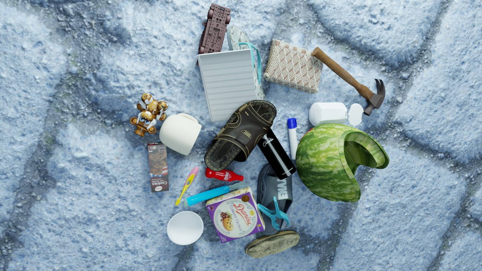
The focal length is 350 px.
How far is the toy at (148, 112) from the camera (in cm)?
95.8
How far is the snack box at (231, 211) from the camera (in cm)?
108.1
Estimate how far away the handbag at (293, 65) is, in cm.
105.2
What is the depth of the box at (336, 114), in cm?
109.9
